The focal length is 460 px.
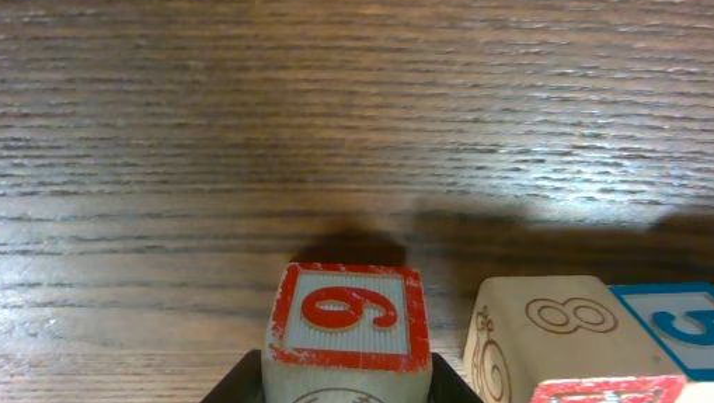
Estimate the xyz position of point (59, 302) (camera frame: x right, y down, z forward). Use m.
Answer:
(-0.067, 0.023, 0.100)

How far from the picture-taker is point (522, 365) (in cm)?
8.7

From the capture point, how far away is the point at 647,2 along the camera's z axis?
0.083m

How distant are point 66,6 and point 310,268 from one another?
0.063 m

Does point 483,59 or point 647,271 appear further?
point 647,271

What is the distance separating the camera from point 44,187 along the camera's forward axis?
0.087m

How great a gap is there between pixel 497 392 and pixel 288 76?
0.250ft

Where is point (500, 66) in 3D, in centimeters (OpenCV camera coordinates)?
(2.7, -2.5, 8.6)

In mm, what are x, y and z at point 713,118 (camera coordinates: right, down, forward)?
(74, -17, 97)

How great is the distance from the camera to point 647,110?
0.306 ft

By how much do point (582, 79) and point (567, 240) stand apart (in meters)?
0.038

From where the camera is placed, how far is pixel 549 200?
101mm

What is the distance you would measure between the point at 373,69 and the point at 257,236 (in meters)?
0.042

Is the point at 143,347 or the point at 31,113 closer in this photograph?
the point at 31,113

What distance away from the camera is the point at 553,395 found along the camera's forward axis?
0.084 m

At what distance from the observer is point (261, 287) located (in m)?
0.103

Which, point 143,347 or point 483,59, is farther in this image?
point 143,347

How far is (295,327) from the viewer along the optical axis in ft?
0.265

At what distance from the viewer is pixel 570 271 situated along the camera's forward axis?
0.364ft

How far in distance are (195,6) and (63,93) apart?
0.095 feet
